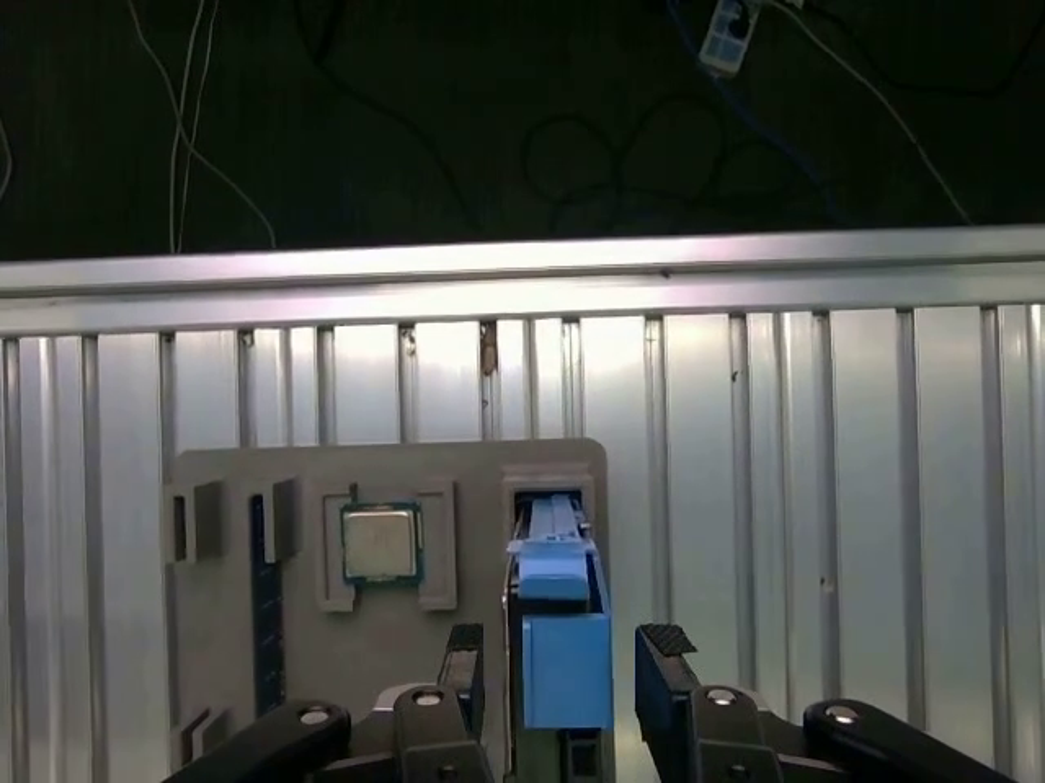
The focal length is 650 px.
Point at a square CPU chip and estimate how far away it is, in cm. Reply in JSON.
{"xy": [379, 530], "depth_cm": 29.3}
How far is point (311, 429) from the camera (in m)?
0.315
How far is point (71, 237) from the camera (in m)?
1.189
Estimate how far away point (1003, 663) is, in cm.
30.5
